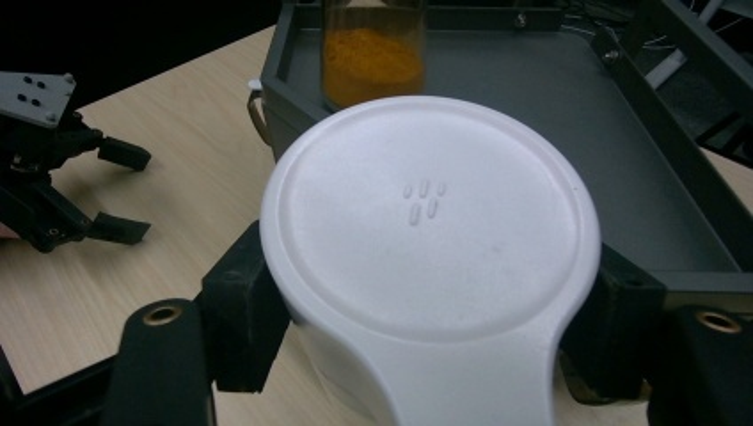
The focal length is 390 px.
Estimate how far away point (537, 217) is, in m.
0.074
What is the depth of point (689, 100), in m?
1.910
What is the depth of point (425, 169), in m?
0.081
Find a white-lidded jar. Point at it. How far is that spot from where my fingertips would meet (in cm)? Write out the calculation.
Where the fingertips would meet: at (406, 235), depth ≈ 11.2 cm
White-lidded jar: at (430, 220), depth ≈ 7.5 cm
Ahead = object depth - fingertip depth = 7.5 - 11.2 = -3.7 cm
Right of the fingertips ≈ 0.2 cm
Down from the fingertips ≈ -0.5 cm
Straight-line distance = sqrt(ahead^2 + right^2 + down^2) = sqrt((-3.7)^2 + 0.2^2 + (-0.5)^2) = 3.7 cm
